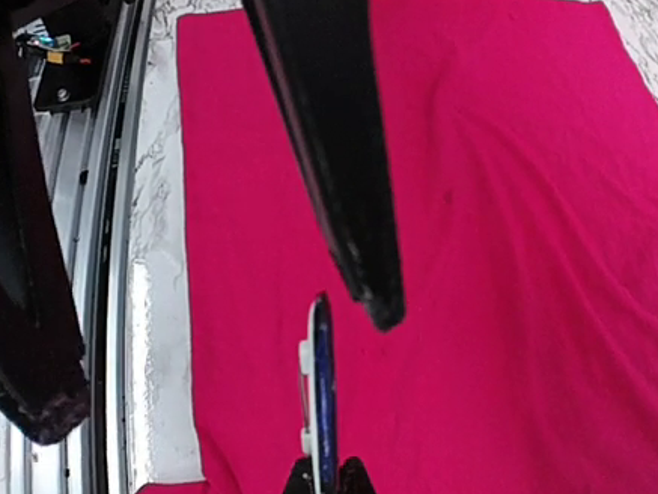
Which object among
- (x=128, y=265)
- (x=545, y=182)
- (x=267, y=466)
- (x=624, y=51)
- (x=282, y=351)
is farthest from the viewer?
(x=624, y=51)

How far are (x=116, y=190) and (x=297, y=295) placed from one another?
17.1cm

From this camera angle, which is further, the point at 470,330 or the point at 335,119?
the point at 470,330

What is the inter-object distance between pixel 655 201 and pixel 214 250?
0.360 metres

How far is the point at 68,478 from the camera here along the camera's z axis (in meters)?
0.292

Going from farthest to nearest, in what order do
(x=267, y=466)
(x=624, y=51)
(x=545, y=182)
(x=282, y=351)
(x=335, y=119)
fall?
(x=624, y=51) → (x=545, y=182) → (x=282, y=351) → (x=267, y=466) → (x=335, y=119)

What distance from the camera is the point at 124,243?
1.171ft

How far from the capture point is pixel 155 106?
1.346ft

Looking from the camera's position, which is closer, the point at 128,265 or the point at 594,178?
the point at 128,265

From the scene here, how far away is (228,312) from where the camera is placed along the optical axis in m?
0.331

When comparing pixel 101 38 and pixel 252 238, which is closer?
pixel 252 238

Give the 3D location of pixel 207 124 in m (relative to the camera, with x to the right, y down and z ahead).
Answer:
(-0.098, -0.098, 0.399)

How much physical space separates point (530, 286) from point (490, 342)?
53mm

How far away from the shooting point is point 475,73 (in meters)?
0.430

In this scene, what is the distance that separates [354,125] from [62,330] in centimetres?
4.6

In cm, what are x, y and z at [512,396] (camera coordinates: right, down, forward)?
(11.8, 9.8, 31.0)

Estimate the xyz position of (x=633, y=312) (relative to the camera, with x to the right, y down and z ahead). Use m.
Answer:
(0.225, 0.051, 0.335)

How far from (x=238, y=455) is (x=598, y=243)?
0.298m

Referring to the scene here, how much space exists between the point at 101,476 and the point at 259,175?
0.244 metres

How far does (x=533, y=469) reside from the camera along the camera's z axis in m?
0.289

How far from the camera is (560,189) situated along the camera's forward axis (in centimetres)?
38.0

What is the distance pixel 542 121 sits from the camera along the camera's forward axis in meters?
0.410

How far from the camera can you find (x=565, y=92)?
0.427 m
